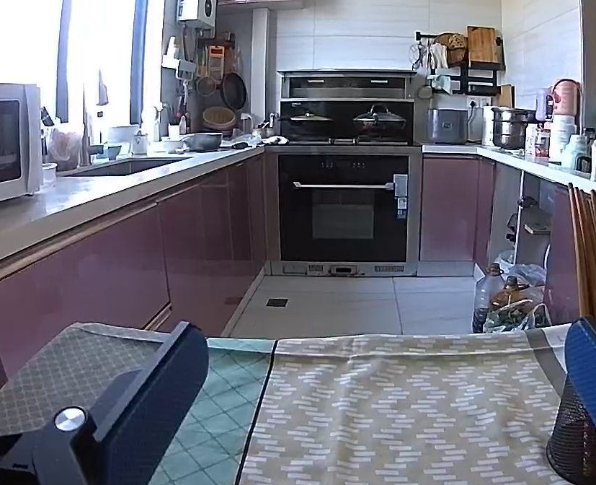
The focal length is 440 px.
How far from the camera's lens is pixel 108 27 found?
197.1 cm

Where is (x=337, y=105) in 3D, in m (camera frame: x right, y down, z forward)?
(0.237, -0.867, 2.712)

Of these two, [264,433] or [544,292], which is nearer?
[264,433]

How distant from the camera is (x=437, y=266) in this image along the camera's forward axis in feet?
8.561

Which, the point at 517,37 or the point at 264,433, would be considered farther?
the point at 517,37

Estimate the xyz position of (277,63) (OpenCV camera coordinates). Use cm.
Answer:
(-17.3, -123.8, 293.4)

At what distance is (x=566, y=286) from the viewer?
1272 millimetres

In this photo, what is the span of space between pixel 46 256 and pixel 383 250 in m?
2.129

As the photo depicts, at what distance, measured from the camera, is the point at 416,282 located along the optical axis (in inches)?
100.58

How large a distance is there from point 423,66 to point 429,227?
1.127 metres

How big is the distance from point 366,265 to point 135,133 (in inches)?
59.86

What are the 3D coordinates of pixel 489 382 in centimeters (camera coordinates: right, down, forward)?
(17.5, 13.7, 37.8)

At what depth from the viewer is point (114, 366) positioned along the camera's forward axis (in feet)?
1.402

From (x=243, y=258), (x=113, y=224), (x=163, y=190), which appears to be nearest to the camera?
(x=113, y=224)

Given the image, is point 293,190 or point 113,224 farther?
point 293,190

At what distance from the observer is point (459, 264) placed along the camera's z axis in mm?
2592

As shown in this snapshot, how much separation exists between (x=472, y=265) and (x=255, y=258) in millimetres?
1307

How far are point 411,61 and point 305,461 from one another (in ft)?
9.691

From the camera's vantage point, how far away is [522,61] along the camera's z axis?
231.2 centimetres

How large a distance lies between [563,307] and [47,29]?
2.238 m

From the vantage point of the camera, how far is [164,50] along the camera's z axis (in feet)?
7.577

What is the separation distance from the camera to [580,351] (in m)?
0.093

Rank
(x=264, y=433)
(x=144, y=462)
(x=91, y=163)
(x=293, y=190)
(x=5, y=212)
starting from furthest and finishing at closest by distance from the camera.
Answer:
(x=293, y=190)
(x=91, y=163)
(x=5, y=212)
(x=264, y=433)
(x=144, y=462)
